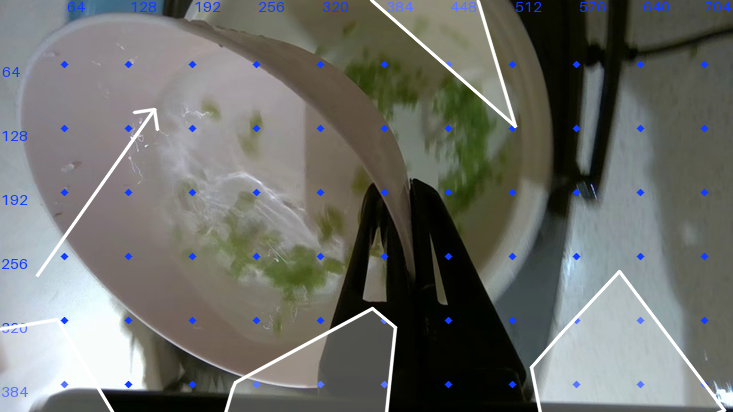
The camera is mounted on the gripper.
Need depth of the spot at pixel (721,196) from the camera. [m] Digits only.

0.272

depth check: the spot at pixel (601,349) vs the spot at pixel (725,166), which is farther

spot at pixel (601,349)

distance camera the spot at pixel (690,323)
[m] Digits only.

0.306

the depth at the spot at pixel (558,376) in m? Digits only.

0.355

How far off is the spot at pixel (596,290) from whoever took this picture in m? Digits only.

0.324

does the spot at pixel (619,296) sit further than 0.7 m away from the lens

no

